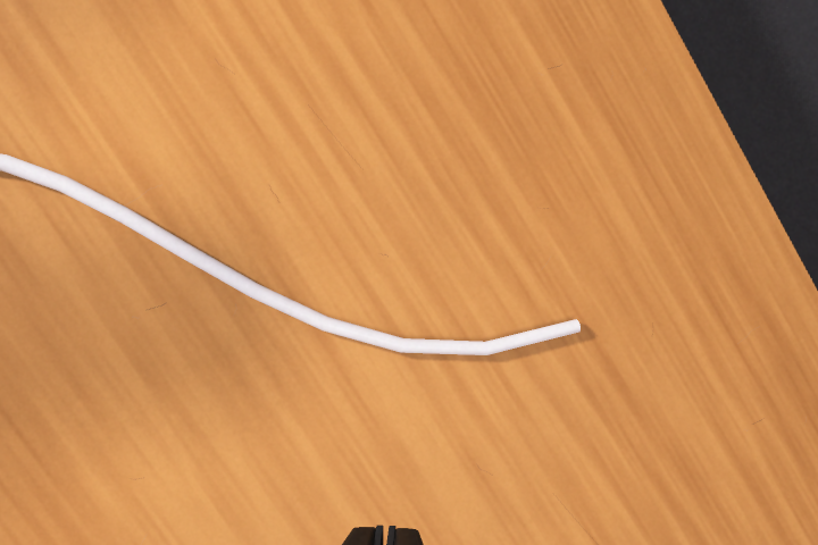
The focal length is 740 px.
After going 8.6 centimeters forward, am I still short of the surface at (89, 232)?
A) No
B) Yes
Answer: B
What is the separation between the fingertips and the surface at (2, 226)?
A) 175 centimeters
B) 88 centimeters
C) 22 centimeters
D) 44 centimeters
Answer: C
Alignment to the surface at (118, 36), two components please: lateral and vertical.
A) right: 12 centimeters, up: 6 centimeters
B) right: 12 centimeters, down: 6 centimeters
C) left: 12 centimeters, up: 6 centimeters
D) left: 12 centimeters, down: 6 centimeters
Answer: C
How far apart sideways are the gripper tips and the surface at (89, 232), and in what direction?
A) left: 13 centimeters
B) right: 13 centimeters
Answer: A
